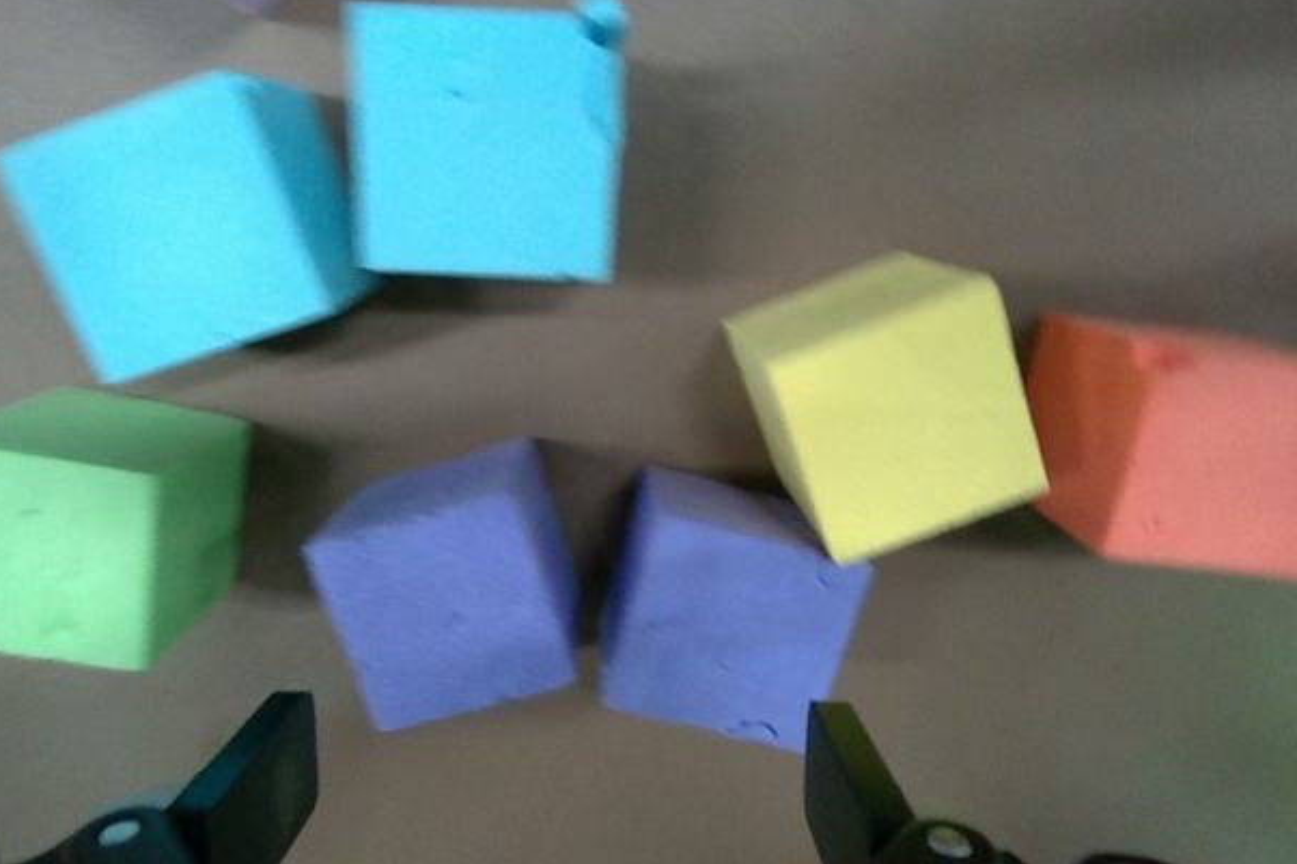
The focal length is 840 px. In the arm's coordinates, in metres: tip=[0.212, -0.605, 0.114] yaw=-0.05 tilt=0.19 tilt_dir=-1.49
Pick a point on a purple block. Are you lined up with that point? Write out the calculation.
Purple block: at (442, 569)
Going straight down, the gripper lands at: (573, 511)
Error right in the picture ≈ -0.033 m
Error up in the picture ≈ 0.008 m (measured parallel to the ground, though from here the point appears below the landing spot)
Picture right, in the arm's axes = (cos(yaw), sin(yaw)) = (cos(-0.05), sin(-0.05)) = (0.999, -0.050)
Picture up, in the arm's axes = (-sin(yaw), cos(yaw)) = (0.050, 0.999)
Move = error right · picture right + error up · picture up = -0.033 · (0.999, -0.050) + 0.008 · (0.050, 0.999) = (-0.033, 0.010) m
Goal = tip + move = (0.212, -0.605) + (-0.033, 0.010) = (0.179, -0.595) m
Distance to move = √((-0.033)² + 0.010²) = 0.034 m
Lined up (within 0.02 m)? 0.034 ≥ 0.02, so no
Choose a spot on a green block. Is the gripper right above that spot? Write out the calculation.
Green block: at (82, 509)
Going straight down, the gripper lands at: (573, 511)
Error right in the picture ≈ -0.127 m
Error up in the picture ≈ 0.027 m
Picture right, in the arm's axes = (cos(yaw), sin(yaw)) = (cos(-0.05), sin(-0.05)) = (0.999, -0.050)
Picture up, in the arm's axes = (-sin(yaw), cos(yaw)) = (0.050, 0.999)
Move = error right · picture right + error up · picture up = -0.127 · (0.999, -0.050) + 0.027 · (0.050, 0.999) = (-0.126, 0.033) m
Goal = tip + move = (0.212, -0.605) + (-0.126, 0.033) = (0.086, -0.572) m
Distance to move = √((-0.126)² + 0.033²) = 0.130 m
Lined up (within 0.02 m)? 0.130 ≥ 0.02, so no
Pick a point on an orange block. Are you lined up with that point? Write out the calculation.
Orange block: at (1164, 427)
Going straight down, the gripper lands at: (573, 511)
Error right in the picture ≈ 0.158 m
Error up in the picture ≈ 0.042 m
Picture right, in the arm's axes = (cos(yaw), sin(yaw)) = (cos(-0.05), sin(-0.05)) = (0.999, -0.050)
Picture up, in the arm's axes = (-sin(yaw), cos(yaw)) = (0.050, 0.999)
Move = error right · picture right + error up · picture up = 0.158 · (0.999, -0.050) + 0.042 · (0.050, 0.999) = (0.160, 0.034) m
Goal = tip + move = (0.212, -0.605) + (0.160, 0.034) = (0.372, -0.571) m
Distance to move = √(0.160² + 0.034²) = 0.164 m
Lined up (within 0.02 m)? 0.164 ≥ 0.02, so no
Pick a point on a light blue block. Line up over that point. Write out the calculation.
Light blue block: at (485, 110)
Going straight down, the gripper lands at: (573, 511)
Error right in the picture ≈ -0.015 m
Error up in the picture ≈ 0.122 m
Picture right, in the arm's axes = (cos(yaw), sin(yaw)) = (cos(-0.05), sin(-0.05)) = (0.999, -0.050)
Picture up, in the arm's axes = (-sin(yaw), cos(yaw)) = (0.050, 0.999)
Move = error right · picture right + error up · picture up = -0.015 · (0.999, -0.050) + 0.122 · (0.050, 0.999) = (-0.009, 0.123) m
Goal = tip + move = (0.212, -0.605) + (-0.009, 0.123) = (0.203, -0.482) m
Distance to move = √((-0.009)² + 0.123²) = 0.123 m
Lined up to begin with (within 0.02 m)? 0.123 ≥ 0.02, so no
